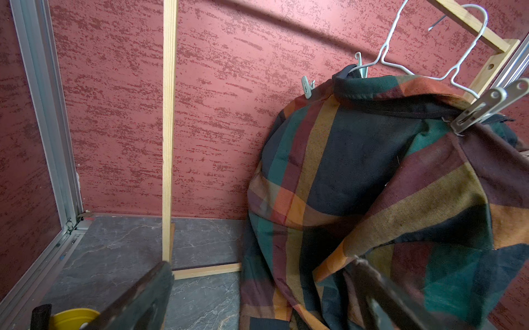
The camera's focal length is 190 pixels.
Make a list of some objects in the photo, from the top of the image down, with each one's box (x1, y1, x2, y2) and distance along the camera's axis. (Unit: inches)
- white wire hanger: [350, 0, 488, 98], 18.5 in
- plaid shirt: [239, 66, 529, 330], 9.4 in

